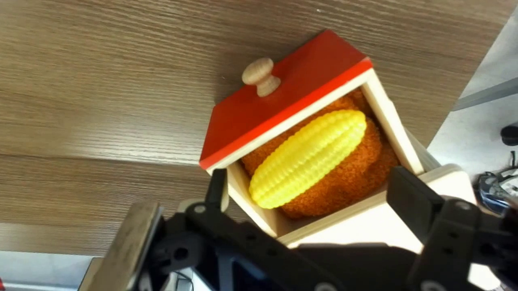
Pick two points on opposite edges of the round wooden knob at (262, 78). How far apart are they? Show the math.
True span ≈ 2.5 cm
Endpoints: (252, 62), (271, 92)
Span in pixels = sqrt((271 - 252)^2 + (92 - 62)^2) = 36 px
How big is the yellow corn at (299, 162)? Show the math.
True span ≈ 9.3 cm
Endpoints: (255, 201), (359, 111)
Span in pixels = sqrt((359 - 255)^2 + (201 - 111)^2) = 138 px
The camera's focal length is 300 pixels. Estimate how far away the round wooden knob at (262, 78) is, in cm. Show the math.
Distance from the camera = focal length * true span / span in pixels = 300 * 2.5 / 36 = 20.8 cm
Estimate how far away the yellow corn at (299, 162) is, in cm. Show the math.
Distance from the camera = focal length * true span / span in pixels = 300 * 9.3 / 138 = 20.2 cm
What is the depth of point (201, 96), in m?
0.26
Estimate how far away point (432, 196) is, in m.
0.13
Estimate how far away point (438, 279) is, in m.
0.07
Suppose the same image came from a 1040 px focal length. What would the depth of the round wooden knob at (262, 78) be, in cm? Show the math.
Distance from the camera = focal length * true span / span in pixels = 1040 * 2.5 / 36 = 72.2 cm
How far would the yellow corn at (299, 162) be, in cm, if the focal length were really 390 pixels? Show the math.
Distance from the camera = focal length * true span / span in pixels = 390 * 9.3 / 138 = 26.3 cm
